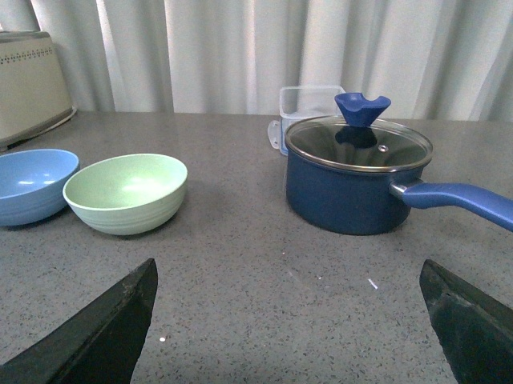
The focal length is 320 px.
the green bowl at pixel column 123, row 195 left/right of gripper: left
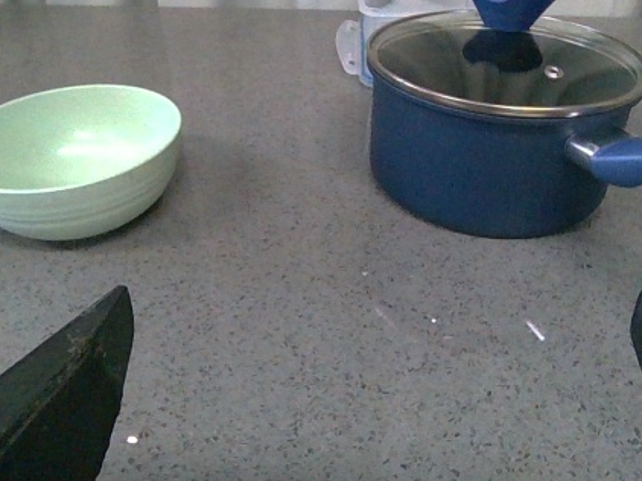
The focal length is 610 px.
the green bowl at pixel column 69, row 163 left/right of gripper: left
